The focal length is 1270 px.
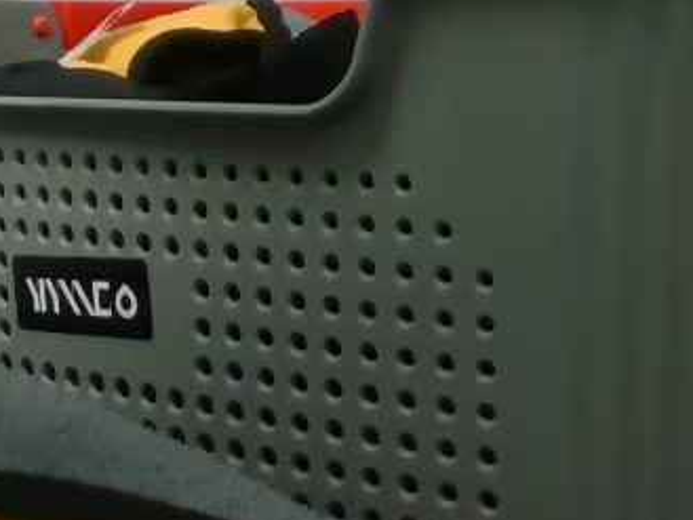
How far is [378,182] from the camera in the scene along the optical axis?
0.299m

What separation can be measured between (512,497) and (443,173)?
0.076m

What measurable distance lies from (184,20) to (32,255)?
12.1 centimetres

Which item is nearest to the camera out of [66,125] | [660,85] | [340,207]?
[660,85]

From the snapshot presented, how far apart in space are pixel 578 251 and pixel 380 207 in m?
0.050

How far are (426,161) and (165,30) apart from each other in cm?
17.2

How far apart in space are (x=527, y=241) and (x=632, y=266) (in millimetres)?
24

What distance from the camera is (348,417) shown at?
1.037ft

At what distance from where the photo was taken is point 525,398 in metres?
0.288

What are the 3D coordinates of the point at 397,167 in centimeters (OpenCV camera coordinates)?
(1.2, -2.2, 29.5)

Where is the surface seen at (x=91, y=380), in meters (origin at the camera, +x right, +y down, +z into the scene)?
(-0.072, 0.034, 0.372)

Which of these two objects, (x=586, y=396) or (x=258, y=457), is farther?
(x=258, y=457)

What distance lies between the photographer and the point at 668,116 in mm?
265

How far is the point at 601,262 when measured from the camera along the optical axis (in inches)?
10.81

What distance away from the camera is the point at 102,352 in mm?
366

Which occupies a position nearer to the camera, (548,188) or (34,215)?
(548,188)

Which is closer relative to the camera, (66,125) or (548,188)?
(548,188)

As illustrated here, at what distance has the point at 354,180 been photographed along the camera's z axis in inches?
11.90

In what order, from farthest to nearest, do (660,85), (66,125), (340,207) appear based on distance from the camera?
1. (66,125)
2. (340,207)
3. (660,85)

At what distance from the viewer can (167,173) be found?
0.339 m

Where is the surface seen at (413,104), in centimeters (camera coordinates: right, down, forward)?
(1.5, -3.6, 28.9)

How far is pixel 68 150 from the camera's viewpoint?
361 mm

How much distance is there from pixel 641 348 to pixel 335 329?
7.6 cm
